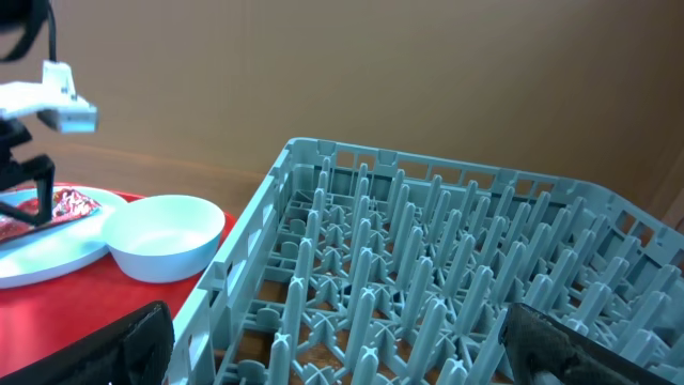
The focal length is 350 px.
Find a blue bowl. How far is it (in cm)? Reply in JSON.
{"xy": [166, 235], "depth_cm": 40.6}
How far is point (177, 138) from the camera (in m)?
0.63
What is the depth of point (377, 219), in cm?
48.2
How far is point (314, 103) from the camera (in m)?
0.59
